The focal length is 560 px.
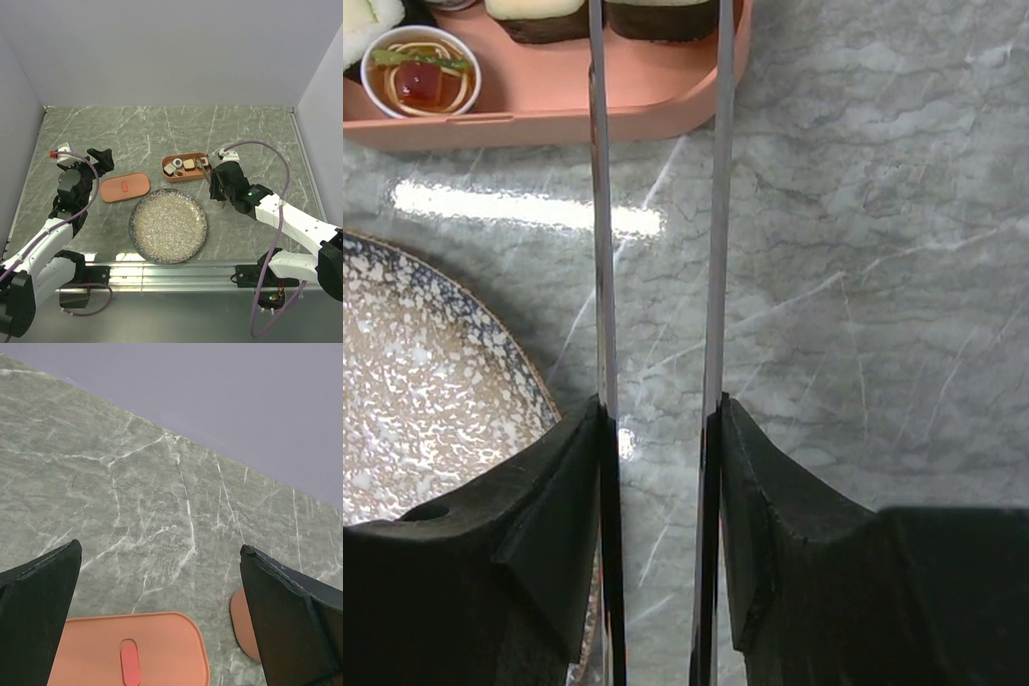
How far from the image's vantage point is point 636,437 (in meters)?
0.240

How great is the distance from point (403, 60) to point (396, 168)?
52 millimetres

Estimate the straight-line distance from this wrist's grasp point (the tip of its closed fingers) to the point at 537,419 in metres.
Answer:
0.095

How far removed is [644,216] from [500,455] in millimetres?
118

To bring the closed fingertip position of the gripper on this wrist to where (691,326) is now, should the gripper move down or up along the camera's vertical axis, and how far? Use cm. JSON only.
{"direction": "up", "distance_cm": 2.4}

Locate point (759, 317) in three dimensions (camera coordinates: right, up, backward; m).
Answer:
(0.030, 0.010, -0.230)

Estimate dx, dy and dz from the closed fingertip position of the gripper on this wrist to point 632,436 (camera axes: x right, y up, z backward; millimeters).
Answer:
(-16, -22, -91)

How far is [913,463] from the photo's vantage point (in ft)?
0.745

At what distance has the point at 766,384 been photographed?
0.232 m

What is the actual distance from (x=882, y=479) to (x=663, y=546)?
3.78 inches

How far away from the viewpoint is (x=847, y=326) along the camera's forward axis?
0.743 feet

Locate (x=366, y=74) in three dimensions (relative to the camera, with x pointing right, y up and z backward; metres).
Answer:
(-0.118, 0.099, -0.204)

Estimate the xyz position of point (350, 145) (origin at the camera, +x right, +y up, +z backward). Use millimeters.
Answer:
(-150, 88, -247)

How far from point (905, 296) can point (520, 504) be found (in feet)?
0.611

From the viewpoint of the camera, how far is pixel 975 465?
224mm

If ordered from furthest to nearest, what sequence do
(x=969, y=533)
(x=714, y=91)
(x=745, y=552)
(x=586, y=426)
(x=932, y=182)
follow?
(x=932, y=182)
(x=714, y=91)
(x=586, y=426)
(x=745, y=552)
(x=969, y=533)

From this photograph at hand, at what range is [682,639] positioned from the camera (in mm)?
244

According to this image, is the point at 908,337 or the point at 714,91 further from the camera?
the point at 908,337

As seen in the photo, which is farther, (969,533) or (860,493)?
(860,493)

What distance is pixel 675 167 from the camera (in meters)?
0.230

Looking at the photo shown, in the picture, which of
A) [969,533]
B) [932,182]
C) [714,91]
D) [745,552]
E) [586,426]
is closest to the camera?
[969,533]

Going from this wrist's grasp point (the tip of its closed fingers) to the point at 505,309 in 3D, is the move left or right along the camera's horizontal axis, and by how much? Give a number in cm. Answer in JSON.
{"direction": "left", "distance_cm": 7.2}

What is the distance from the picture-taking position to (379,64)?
0.208 m

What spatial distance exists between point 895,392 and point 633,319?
0.111m

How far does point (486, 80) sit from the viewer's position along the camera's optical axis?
23.1 centimetres

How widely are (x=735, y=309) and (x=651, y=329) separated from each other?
0.119 ft

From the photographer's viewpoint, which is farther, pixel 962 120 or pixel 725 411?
pixel 962 120
